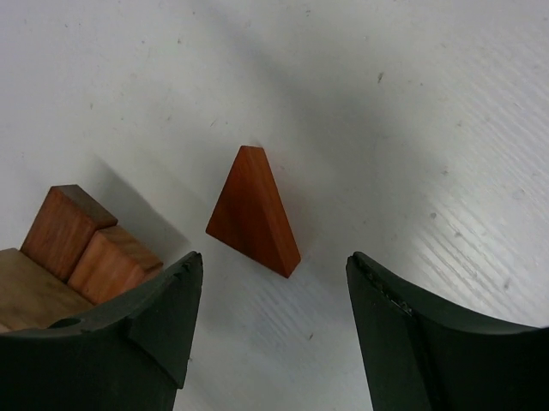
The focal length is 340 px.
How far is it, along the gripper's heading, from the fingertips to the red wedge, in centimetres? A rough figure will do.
Looking down the gripper's axis, the fingertips are behind the red wedge by 1 centimetre.

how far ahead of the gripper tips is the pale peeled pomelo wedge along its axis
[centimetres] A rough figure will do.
The camera can't see the pale peeled pomelo wedge from here.

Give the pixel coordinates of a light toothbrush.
I'd need a view that shows the light toothbrush, and this one doesn't.

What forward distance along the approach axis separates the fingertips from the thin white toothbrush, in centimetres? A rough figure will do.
I don't see the thin white toothbrush anywhere in the frame.

